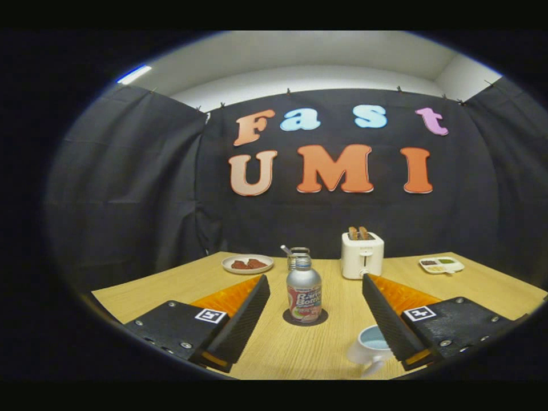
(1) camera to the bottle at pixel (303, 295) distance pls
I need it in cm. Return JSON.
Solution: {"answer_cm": 31.4}
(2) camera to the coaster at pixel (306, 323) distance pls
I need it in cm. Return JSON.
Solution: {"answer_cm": 32.0}
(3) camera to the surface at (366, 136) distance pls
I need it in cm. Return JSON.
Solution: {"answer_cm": 82.2}
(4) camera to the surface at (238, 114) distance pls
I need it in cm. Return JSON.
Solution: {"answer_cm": 117.6}
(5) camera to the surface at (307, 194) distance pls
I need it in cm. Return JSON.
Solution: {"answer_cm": 96.1}
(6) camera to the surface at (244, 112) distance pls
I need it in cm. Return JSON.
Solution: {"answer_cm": 115.9}
